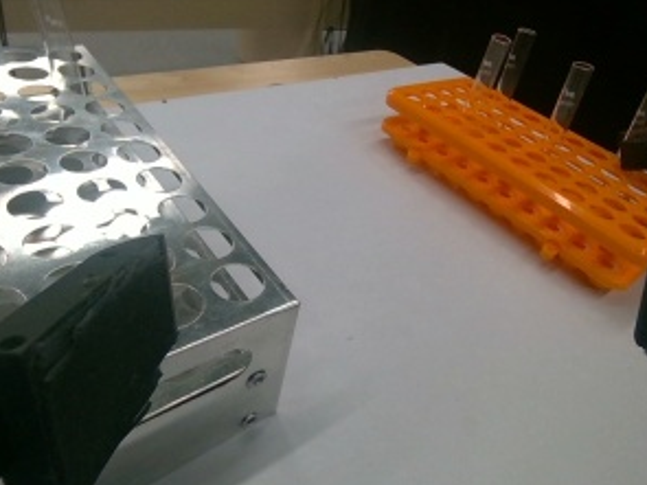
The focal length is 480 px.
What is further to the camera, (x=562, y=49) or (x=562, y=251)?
(x=562, y=49)

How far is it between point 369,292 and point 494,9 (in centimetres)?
120.0

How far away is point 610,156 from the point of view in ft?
1.249

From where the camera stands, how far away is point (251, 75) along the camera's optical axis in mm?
550

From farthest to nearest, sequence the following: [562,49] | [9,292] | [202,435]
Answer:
1. [562,49]
2. [202,435]
3. [9,292]

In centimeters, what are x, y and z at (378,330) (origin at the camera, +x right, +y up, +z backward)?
(3.1, -4.9, -26.3)

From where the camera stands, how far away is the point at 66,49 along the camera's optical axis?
275 millimetres

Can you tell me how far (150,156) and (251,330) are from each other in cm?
10.7

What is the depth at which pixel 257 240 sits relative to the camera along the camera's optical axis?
30.4cm

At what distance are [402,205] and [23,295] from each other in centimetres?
26.4

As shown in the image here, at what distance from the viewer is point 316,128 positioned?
43.5cm

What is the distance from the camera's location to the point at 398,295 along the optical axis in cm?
28.7

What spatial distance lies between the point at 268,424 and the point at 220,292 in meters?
0.077

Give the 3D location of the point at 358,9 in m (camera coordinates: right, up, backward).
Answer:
(0.108, 0.707, -1.440)

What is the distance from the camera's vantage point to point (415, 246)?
12.83 inches

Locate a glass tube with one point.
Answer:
(49, 18)

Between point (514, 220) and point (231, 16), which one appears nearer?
point (514, 220)

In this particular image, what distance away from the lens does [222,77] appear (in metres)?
0.533
